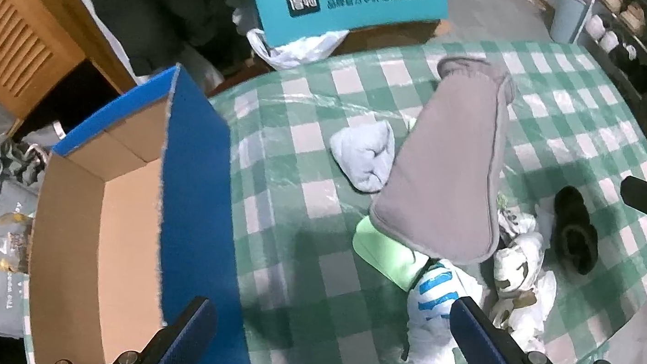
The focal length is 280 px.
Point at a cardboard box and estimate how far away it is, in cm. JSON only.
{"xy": [133, 226], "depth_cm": 28.0}
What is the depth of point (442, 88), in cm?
22.7
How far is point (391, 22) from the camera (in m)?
0.414
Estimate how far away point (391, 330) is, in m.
0.213
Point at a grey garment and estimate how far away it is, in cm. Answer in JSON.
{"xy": [362, 150], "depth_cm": 22.1}
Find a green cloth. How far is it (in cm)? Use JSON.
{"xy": [401, 264], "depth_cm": 22.8}
